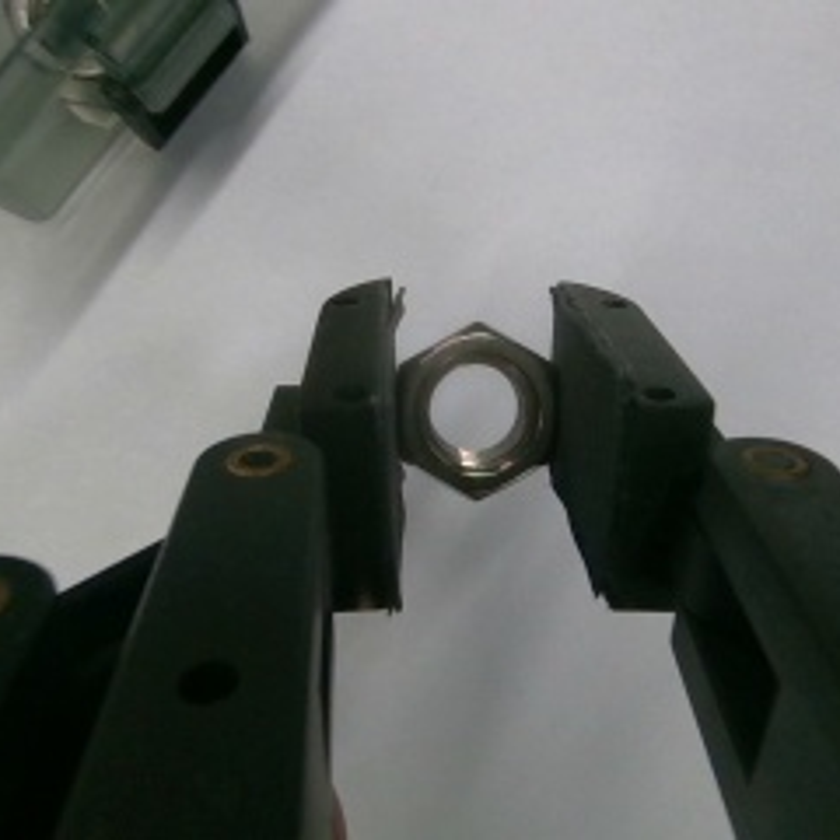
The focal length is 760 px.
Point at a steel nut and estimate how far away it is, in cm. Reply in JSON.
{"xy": [477, 470], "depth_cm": 10.8}
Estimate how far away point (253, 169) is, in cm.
14.2
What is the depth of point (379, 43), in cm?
14.3
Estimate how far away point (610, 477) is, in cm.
8.7
